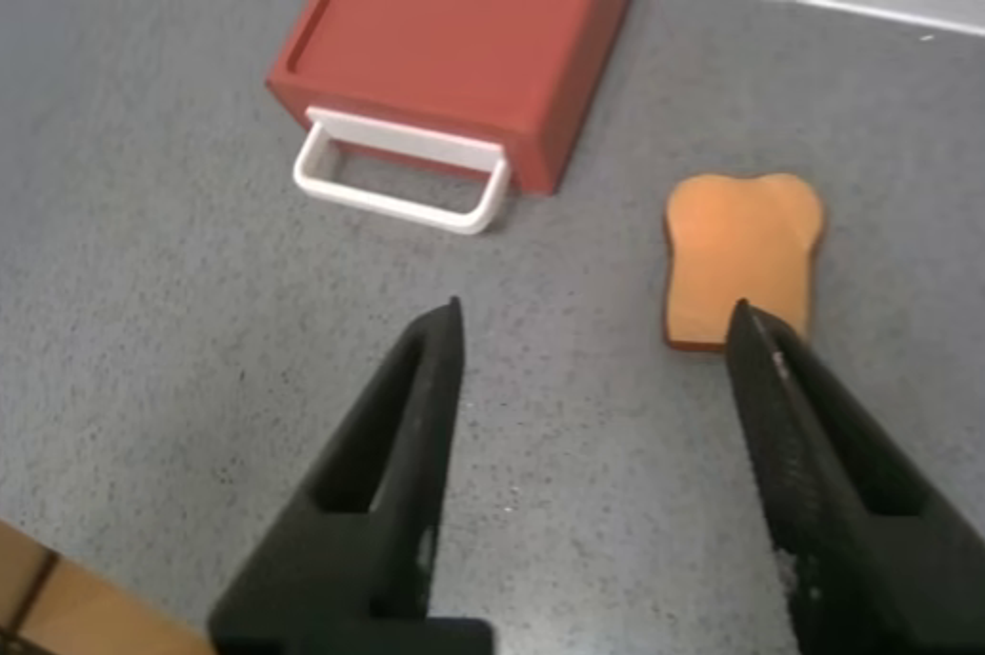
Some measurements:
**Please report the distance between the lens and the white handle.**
About 414 millimetres.

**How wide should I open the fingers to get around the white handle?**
About 59 millimetres.

